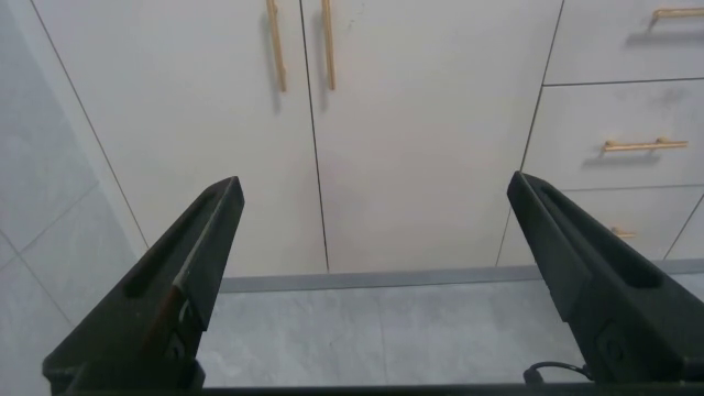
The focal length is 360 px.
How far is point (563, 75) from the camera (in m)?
0.61
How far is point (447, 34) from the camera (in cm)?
56.8
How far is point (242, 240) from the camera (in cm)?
81.4
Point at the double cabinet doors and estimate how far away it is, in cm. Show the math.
Pixel: (297, 133)
Edges: (98, 138), (527, 138)
Size in pixels = 527 - 98 = 429 px
Real size ≈ 80.0 cm
Depth = focal length · real size / size in pixels = 360 · 80.0 / 429 = 67.1 cm
